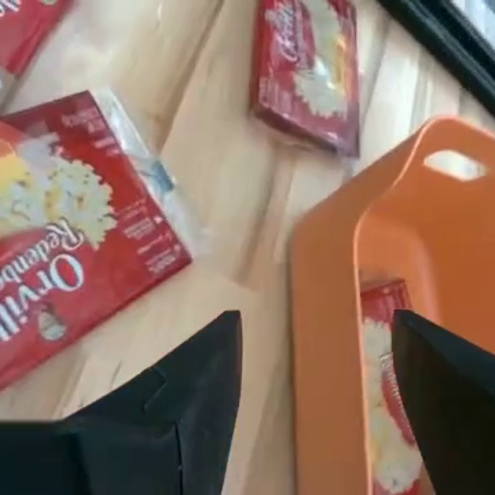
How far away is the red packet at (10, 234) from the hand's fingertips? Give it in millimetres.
About 166 mm.
